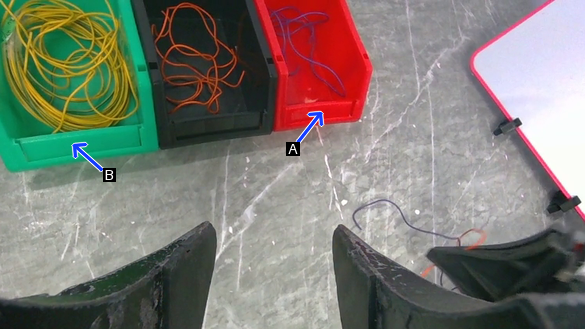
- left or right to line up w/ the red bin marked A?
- Looks like right.
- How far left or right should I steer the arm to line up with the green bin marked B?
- For the green bin marked B: 7.0 inches left.
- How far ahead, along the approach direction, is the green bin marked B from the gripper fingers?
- Something like 5.0 inches.
